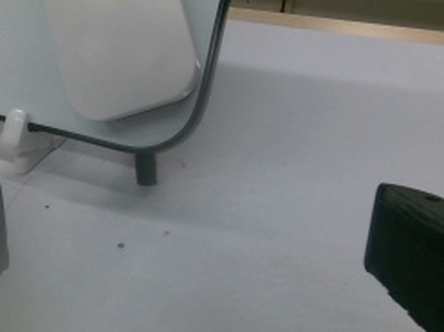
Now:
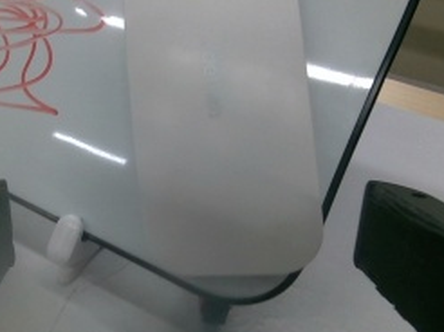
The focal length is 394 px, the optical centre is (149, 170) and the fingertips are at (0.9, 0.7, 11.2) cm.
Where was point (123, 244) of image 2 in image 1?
[60, 125]
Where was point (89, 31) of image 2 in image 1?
out of view
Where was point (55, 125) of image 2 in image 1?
out of view
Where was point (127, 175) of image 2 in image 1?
[52, 66]
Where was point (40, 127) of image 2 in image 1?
out of view
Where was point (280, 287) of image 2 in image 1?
[186, 126]
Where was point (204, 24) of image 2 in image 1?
out of view
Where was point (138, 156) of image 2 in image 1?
[56, 48]
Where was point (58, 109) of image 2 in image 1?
out of view
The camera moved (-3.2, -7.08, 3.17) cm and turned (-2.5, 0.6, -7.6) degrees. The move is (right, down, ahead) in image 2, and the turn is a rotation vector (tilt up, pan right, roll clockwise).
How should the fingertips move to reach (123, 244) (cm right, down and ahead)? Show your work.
Match in image 1: (60, 125)
Lens distortion: small
Without the rotation = (60, 125) rotated by (2.5, -0.6, 7.6) degrees = (63, 96)
Disparity in y = 96 − 244 = -148 px
Pixels from centre = 96 − 170 = -74 px
Depth = (focal length × move down − pixels from centre × move ahead) / disparity = (394 × (-7.08) − (-74) × 3.17) / (-148) = (-2789.52 − (-234.58)) / (-148) = -2554.94 / (-148) = 17.3 cm
Right of the camera = (x − centre x) × depth / focal length = (123 − 149) × 17.3 / 394 = -1.1 cm
Down from the camera = (y − centre y) × depth / focal length = (244 − 170) × 17.3 / 394 = 3.2 cm
From the fingertips = (right, down, depth) − fingertips = (-1.1, 3.2, 17.3) − (0.9, 0.7, 11.2) = (-2.0, 2.5, 6.1) cm
Between the fingers? no
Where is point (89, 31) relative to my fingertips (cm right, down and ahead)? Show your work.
Match in image 1: out of view, so can't triangulate
Estimated depth ≈ 18.0 cm
Right of the camera = (x − centre x) × depth / focal length = (89 − 149) × 18.0 / 394 = -2.7 cm
Down from the camera = (y − centre y) × depth / focal length = (31 − 170) × 18.0 / 394 = -6.4 cm
From the fingertips = (right, down, depth) − fingertips = (-2.7, -6.4, 18.0) − (0.9, 0.7, 11.2) = (-3.6, -7.1, 6.8) cm
Between the fingers? no
